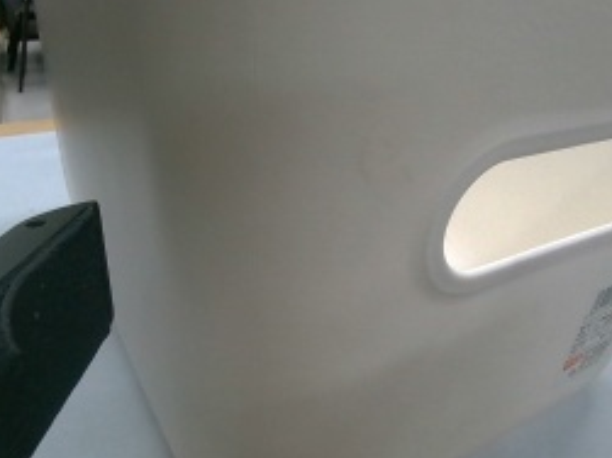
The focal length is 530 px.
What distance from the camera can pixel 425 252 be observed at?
10.8cm

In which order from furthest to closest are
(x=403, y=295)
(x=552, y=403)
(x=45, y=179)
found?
(x=45, y=179) → (x=552, y=403) → (x=403, y=295)

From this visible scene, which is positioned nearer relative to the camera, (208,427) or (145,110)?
(145,110)

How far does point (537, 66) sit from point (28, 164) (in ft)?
1.199

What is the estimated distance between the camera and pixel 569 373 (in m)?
0.191

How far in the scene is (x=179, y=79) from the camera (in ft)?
0.283

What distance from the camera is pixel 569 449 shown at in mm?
187

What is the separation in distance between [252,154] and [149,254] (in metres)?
0.032

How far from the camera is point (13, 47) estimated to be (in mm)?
2882

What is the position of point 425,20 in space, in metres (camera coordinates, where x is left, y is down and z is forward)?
(-0.019, -0.034, 0.084)

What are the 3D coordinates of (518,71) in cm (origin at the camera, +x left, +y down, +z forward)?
(-4.0, -3.0, 9.8)

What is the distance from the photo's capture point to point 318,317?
10.7cm

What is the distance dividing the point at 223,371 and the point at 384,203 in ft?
0.166

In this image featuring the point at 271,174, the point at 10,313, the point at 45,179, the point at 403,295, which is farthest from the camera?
the point at 45,179

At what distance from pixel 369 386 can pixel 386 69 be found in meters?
0.076

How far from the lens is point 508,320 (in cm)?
14.4

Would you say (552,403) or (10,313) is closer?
(10,313)

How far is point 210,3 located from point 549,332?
139 mm

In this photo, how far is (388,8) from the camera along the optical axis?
3.16 inches

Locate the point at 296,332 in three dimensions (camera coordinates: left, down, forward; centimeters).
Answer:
(0.2, 2.1, 10.7)

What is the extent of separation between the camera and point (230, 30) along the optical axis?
0.079 meters

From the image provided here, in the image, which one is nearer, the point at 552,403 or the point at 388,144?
the point at 388,144

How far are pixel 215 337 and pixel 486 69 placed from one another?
0.074 m
